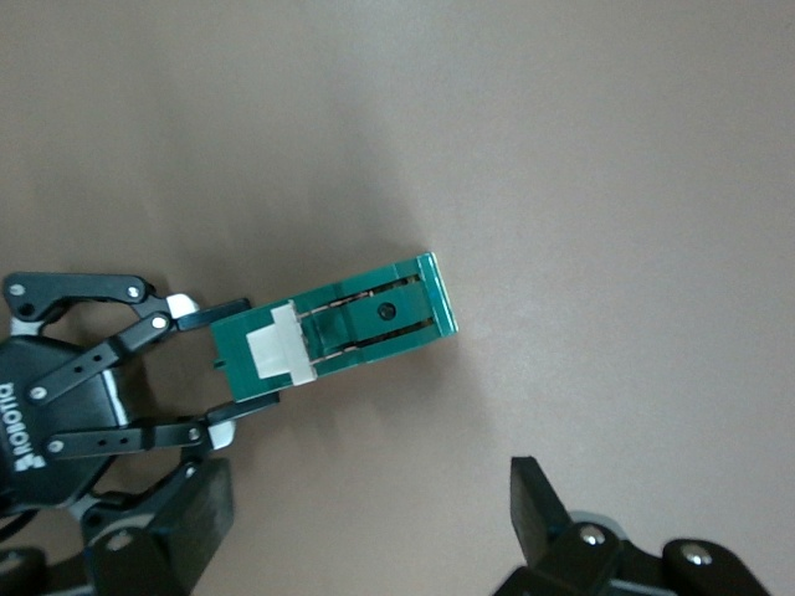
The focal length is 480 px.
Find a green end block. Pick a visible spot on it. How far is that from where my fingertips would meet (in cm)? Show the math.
Where the fingertips would meet: pixel (369, 474), depth ≈ 16.4 cm
Green end block: pixel (388, 311), depth ≈ 22.8 cm
Ahead = object depth − fingertip depth = 22.8 − 16.4 = 6.4 cm
Right of the fingertips ≈ 0.5 cm
Down from the fingertips ≈ -5.4 cm
Total distance = √(ahead² + right² + down²) = √(6.4² + 0.5² + (-5.4)²) = 8.4 cm
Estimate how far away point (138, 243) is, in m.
0.276
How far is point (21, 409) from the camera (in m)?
0.214
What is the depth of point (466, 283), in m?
0.268
